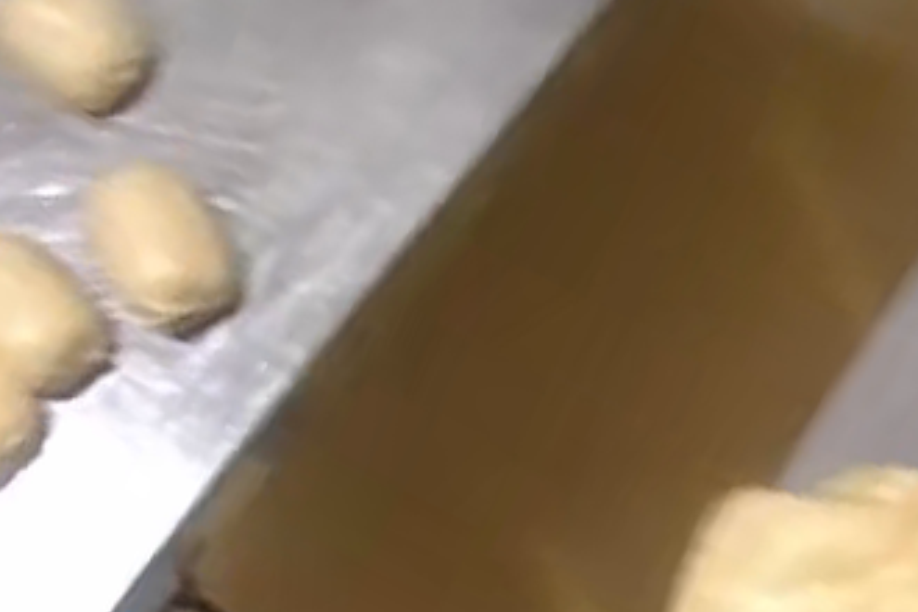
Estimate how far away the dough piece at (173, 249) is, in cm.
57.0
